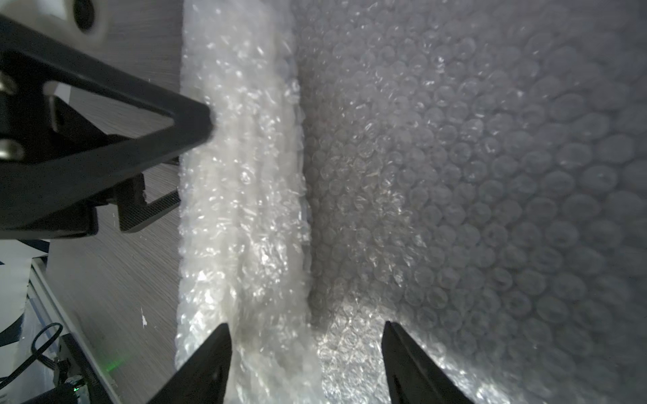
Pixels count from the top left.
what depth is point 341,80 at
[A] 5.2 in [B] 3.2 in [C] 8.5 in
A
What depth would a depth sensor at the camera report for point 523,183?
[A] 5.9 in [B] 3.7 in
B
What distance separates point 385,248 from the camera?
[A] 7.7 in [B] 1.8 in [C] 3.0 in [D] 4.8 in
D
